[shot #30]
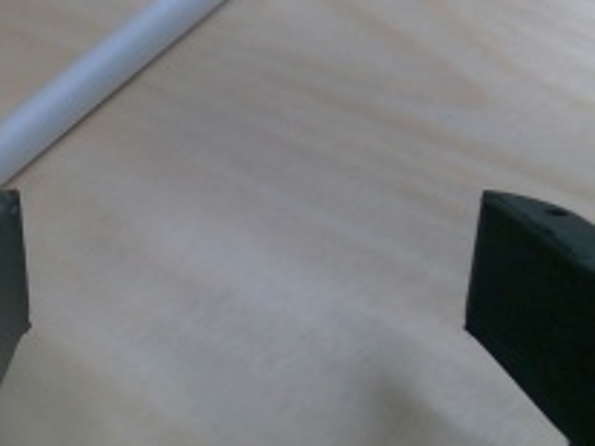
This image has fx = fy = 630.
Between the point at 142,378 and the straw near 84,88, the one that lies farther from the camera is the straw near 84,88.
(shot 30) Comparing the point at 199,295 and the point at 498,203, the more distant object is the point at 199,295.
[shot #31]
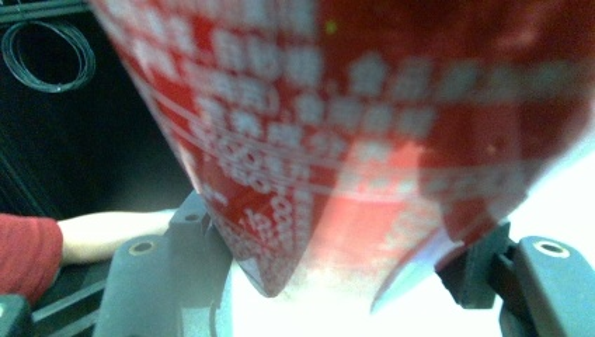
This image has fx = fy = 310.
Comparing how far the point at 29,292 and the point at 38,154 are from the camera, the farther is the point at 38,154.
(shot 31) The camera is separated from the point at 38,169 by 1.022 m.
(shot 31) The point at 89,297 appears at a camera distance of 0.410 m.
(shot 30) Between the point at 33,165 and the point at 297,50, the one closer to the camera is the point at 33,165.
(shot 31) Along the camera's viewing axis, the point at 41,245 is 0.407 m out.
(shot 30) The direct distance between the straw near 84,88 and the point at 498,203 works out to 0.104 m.
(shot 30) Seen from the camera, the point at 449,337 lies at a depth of 0.139 m.
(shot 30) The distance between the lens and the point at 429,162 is 0.157 m.
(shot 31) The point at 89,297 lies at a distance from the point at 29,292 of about 0.067 m.
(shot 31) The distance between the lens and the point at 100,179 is 1.144 m.
